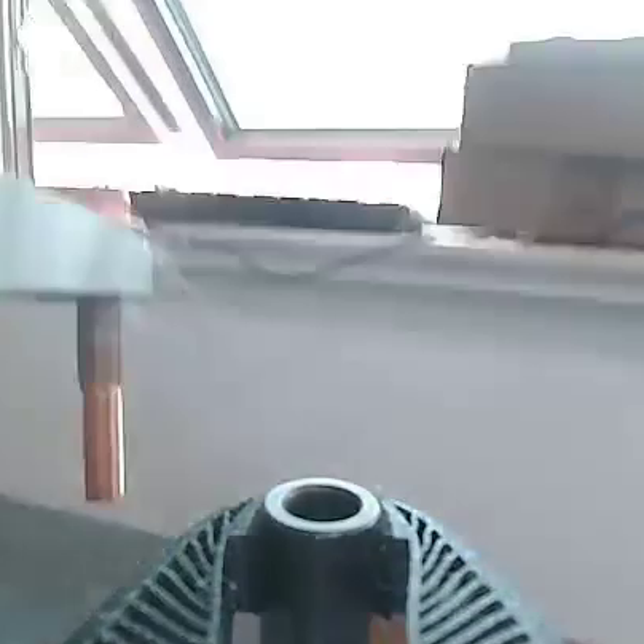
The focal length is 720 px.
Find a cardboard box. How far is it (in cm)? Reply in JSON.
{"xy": [507, 192], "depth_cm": 34.5}
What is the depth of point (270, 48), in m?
0.68
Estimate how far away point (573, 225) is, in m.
0.34
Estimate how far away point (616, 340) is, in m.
0.42
